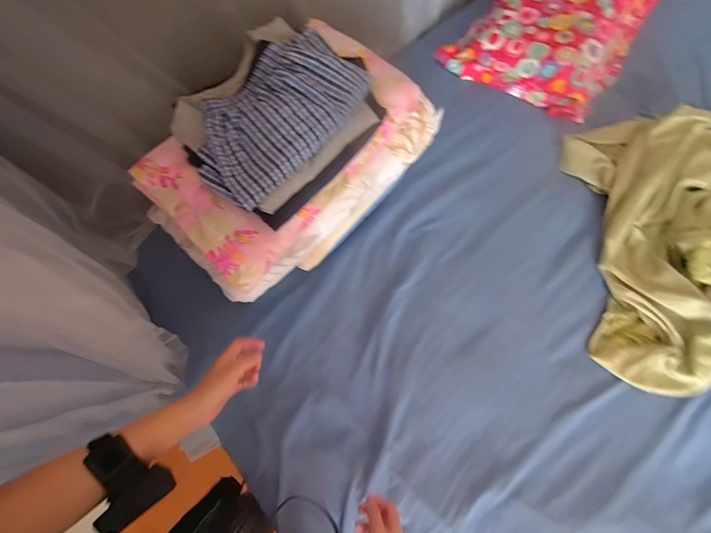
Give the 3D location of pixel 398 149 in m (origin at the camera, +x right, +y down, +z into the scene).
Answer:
(0.087, -0.234, 0.610)

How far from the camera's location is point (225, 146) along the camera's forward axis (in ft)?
1.473

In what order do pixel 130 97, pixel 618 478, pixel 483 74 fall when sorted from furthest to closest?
1. pixel 483 74
2. pixel 618 478
3. pixel 130 97

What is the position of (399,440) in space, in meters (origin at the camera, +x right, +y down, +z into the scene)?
(0.084, 0.330, 0.578)

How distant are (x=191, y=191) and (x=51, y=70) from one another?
0.680 ft

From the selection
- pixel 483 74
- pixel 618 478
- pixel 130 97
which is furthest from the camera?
pixel 483 74

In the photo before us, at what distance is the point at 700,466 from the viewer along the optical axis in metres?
0.572

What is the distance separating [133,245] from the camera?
2.279 feet

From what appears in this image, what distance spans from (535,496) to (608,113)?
0.978 m

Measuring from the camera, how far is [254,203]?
0.438m

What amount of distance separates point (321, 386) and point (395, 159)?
48.3 cm

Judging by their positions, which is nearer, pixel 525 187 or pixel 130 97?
pixel 130 97

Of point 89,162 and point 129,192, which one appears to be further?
point 129,192

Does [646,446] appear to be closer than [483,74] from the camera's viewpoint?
Yes

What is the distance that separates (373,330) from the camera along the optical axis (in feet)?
2.104

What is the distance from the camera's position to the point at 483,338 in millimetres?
640

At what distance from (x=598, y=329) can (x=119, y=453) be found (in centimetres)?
81.9

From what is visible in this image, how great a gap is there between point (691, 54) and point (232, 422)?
1474 millimetres

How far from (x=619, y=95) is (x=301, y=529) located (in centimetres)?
131.0

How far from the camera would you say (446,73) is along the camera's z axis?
0.808 m

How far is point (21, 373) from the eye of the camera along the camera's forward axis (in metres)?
0.328

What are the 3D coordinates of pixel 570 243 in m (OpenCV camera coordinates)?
(0.472, -0.050, 0.668)

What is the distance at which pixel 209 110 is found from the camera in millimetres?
455
